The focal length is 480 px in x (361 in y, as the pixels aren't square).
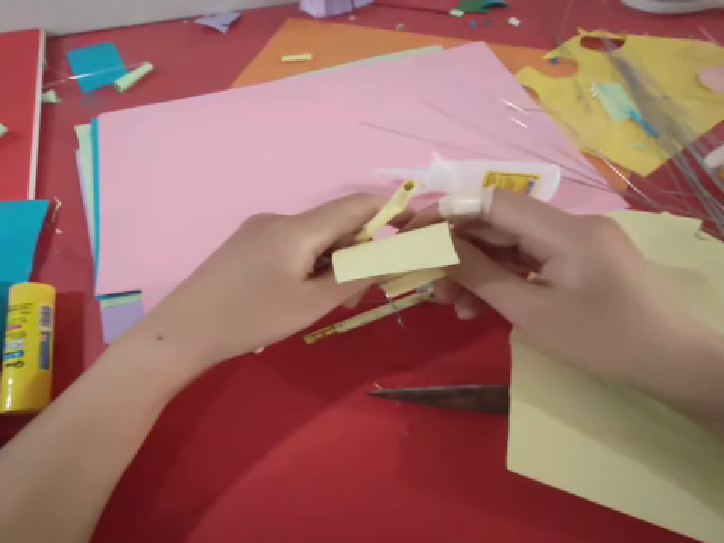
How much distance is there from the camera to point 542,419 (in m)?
0.216

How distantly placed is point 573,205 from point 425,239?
6.30 inches

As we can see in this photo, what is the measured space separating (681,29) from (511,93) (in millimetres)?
145

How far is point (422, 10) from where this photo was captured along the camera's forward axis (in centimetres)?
41.5

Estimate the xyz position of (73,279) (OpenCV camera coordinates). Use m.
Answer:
(-0.186, 0.007, 0.285)

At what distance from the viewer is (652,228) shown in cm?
29.0

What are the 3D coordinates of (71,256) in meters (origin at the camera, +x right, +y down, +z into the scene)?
(-0.194, -0.013, 0.294)

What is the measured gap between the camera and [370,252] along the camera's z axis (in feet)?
0.630

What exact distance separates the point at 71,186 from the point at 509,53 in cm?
34.8

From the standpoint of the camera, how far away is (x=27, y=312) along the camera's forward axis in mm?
251

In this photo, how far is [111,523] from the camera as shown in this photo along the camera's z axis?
213mm

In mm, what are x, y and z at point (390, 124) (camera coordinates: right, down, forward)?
(17, -136, 345)

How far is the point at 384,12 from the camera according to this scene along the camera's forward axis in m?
0.415

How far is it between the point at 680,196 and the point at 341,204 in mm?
224

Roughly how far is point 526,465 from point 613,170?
24.0 centimetres

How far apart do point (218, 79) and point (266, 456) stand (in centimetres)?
36.3

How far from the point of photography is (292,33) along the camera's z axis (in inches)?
15.91

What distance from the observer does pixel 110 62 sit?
0.392 meters
